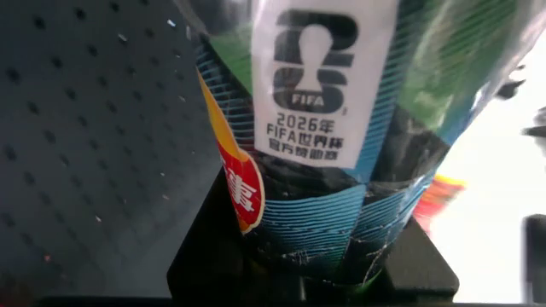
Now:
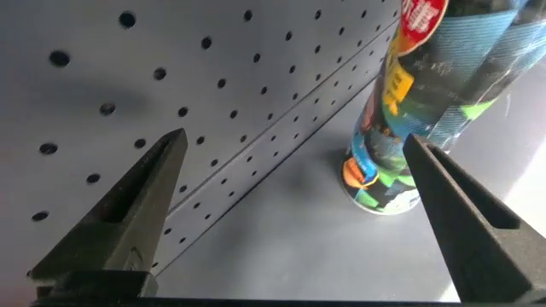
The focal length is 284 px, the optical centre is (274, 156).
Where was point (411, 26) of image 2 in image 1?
moved
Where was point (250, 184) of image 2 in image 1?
[168, 220]
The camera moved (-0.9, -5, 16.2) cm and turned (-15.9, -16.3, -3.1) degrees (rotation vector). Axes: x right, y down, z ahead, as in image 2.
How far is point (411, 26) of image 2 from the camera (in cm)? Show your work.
Match in image 1: it moved, so can't triangulate
Estimated depth ≈ 10.3 cm
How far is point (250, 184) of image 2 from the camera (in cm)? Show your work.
Match in image 1: (168, 220)
Lens distortion: small
With the camera's turn undone = (168, 220) rotated by (15.9, 16.3, 3.1) degrees = (254, 135)
Shift in y = 135 - 184 = -49 px
Pixels from centre = 135 - 156 = -21 px
Depth = (focal length · move down - pixels from centre · move ahead) / shift = (284 · (-5) - (-21) · 16.2) / (-49) = (-1420 - (-340.2)) / (-49) = -1079.8 / (-49) = 22.0 cm
